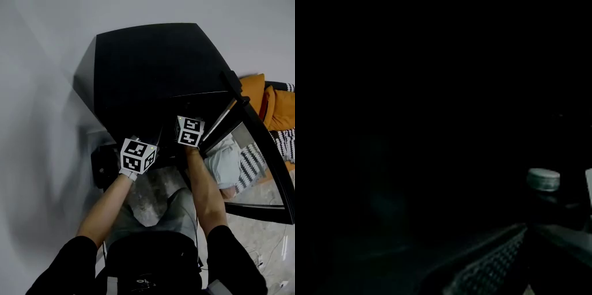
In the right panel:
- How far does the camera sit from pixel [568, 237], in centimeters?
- 7.6 centimeters.
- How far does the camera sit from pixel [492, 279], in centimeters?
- 7.9 centimeters.
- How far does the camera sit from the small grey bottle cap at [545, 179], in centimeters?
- 21.5 centimeters.
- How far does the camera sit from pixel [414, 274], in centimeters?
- 6.6 centimeters.
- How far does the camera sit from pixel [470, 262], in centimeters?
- 7.2 centimeters.
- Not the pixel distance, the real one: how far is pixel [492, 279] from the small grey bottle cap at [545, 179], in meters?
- Estimated: 0.168 meters.
